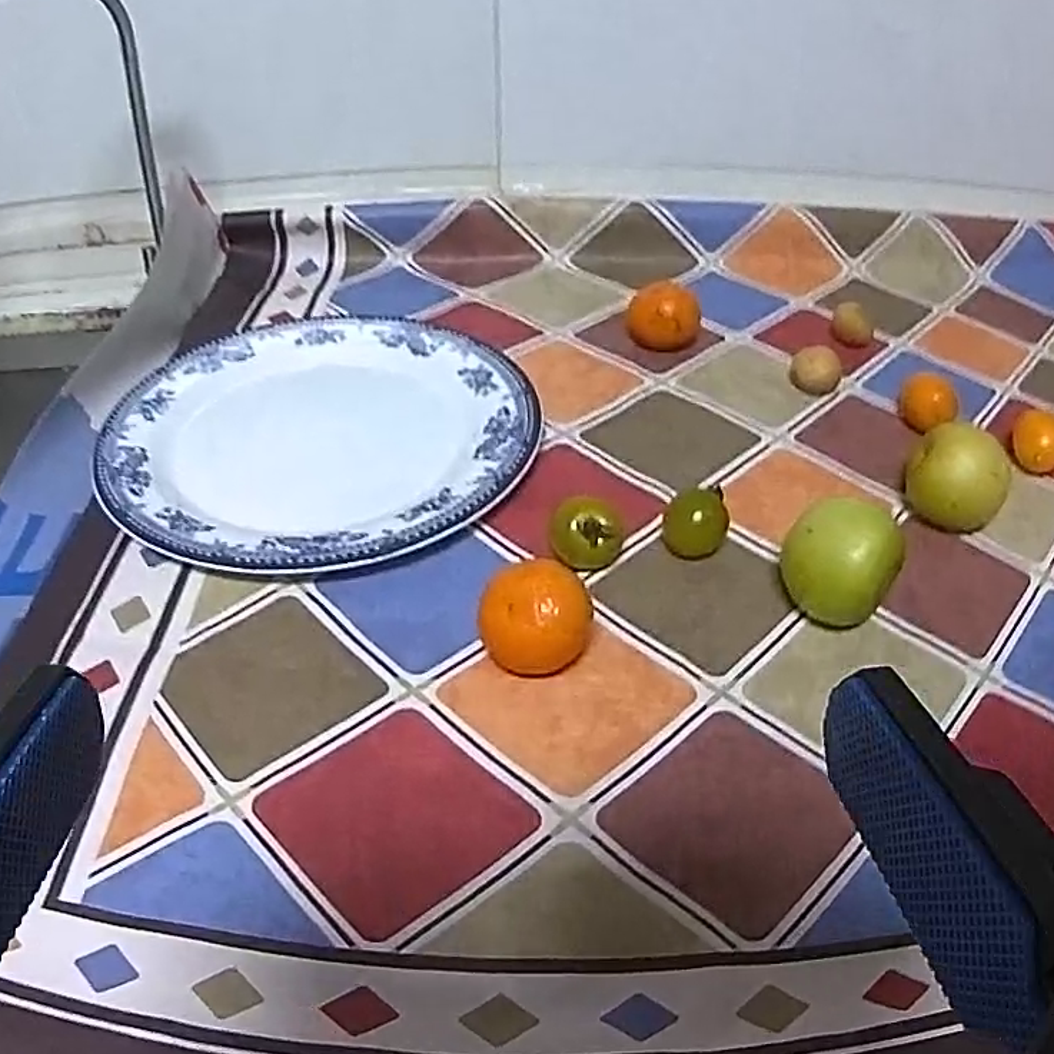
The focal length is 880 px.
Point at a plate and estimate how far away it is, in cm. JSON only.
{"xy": [318, 554], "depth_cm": 34.4}
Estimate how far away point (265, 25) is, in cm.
54.9
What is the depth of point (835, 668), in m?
0.300
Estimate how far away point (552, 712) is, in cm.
29.2
